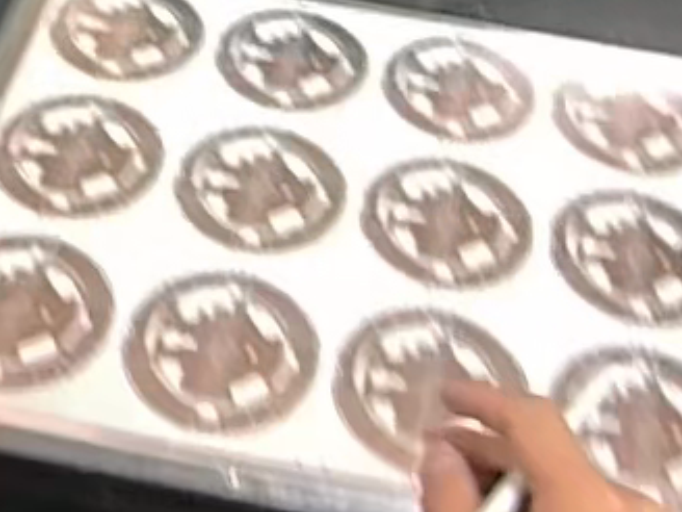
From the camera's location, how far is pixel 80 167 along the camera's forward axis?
608 millimetres

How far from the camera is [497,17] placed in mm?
738

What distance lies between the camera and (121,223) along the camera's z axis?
589mm

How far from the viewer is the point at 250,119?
64.7 centimetres

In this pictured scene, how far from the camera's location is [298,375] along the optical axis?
546 millimetres

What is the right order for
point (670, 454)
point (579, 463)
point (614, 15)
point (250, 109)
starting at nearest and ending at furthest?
point (579, 463), point (670, 454), point (250, 109), point (614, 15)

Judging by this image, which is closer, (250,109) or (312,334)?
(312,334)

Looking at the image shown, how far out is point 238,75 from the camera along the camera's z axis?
2.188 feet

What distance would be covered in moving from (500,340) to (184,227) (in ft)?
0.546

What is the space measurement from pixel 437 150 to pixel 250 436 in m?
0.211

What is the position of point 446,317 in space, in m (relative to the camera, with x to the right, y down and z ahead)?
(0.051, 0.029, 0.578)

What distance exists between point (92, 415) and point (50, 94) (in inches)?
8.15

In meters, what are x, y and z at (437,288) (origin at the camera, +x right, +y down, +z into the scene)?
(0.047, 0.015, 0.587)

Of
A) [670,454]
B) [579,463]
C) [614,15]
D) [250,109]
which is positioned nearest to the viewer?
[579,463]

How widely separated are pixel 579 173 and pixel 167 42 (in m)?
0.247

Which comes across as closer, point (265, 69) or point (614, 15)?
point (265, 69)

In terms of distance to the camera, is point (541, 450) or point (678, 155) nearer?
point (541, 450)

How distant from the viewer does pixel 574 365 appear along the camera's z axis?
1.869ft

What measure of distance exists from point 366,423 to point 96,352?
128 millimetres

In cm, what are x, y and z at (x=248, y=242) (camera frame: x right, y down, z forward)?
(-4.7, -0.7, 59.1)

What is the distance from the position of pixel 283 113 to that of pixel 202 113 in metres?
0.046

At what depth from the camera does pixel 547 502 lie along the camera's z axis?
1.317ft

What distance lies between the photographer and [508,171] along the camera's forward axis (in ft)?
2.127
